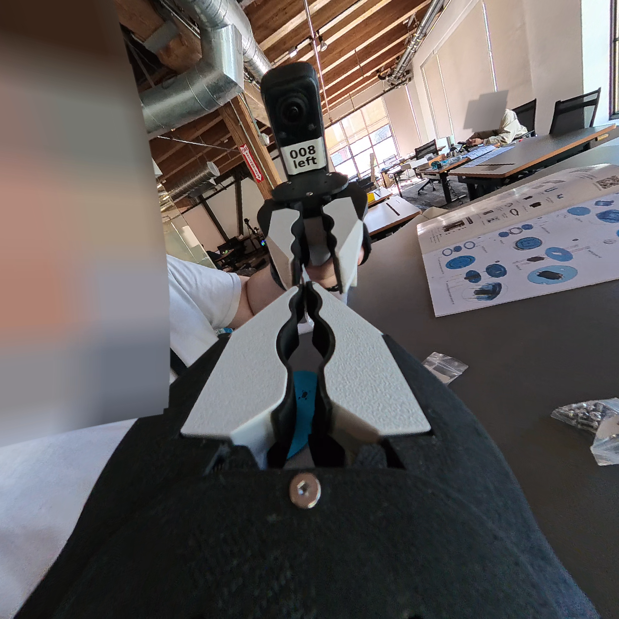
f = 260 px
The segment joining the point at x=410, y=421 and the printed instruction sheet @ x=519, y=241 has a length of 42.5 cm.
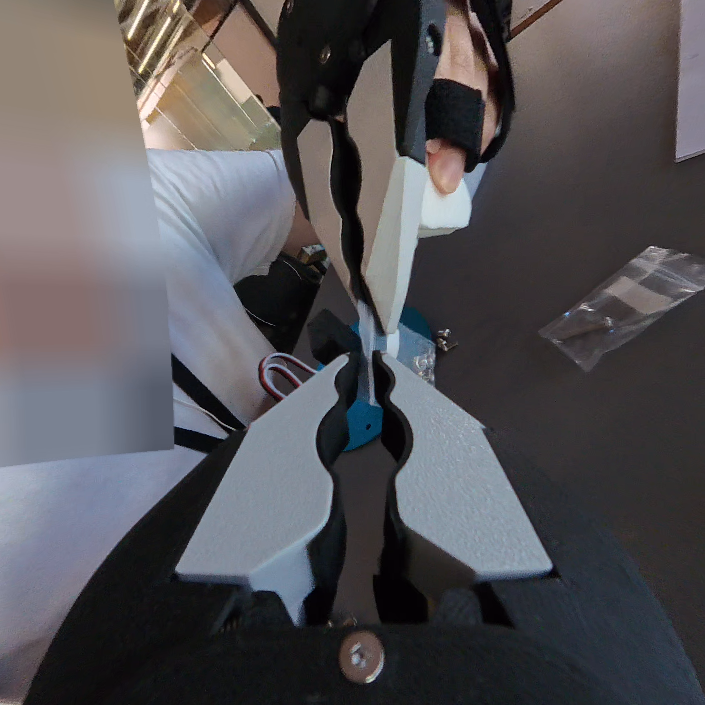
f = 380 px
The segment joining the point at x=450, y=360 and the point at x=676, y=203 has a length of 13.5 cm.
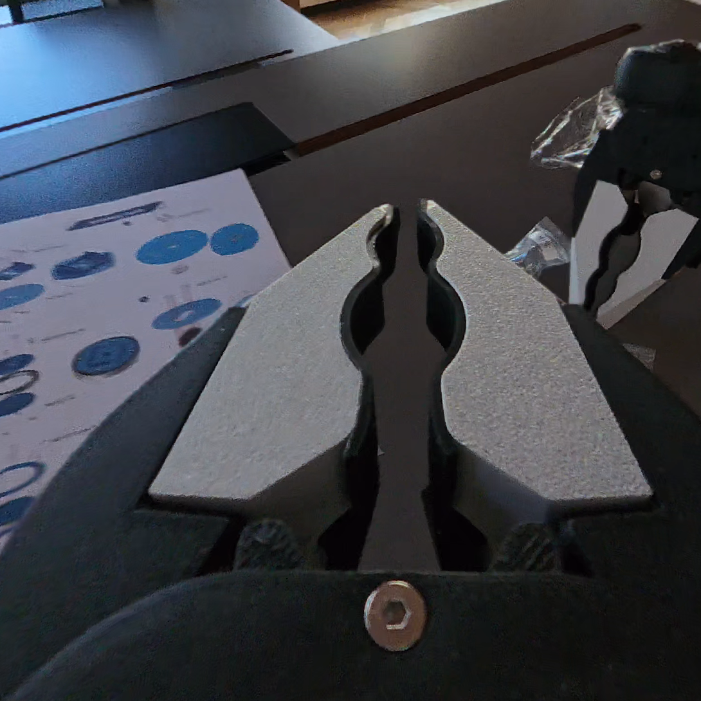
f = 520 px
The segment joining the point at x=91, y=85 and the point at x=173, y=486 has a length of 156.0 cm.
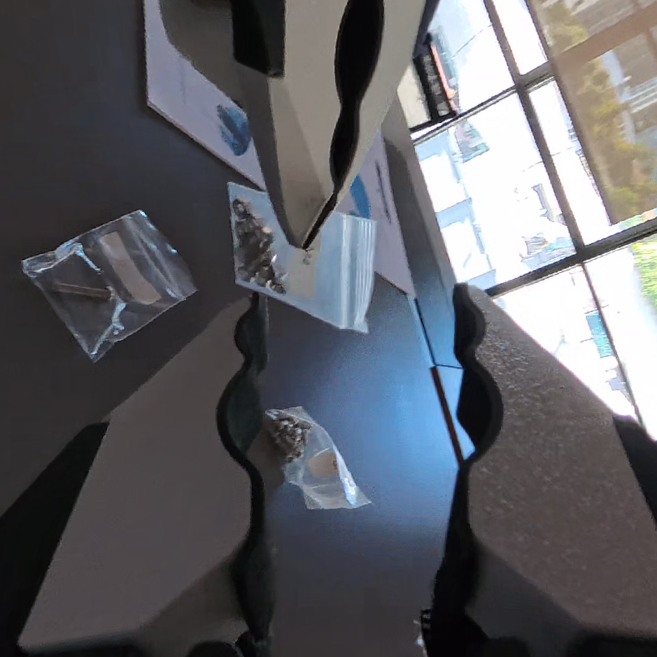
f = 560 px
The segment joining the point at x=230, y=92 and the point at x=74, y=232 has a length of 8.4 cm.
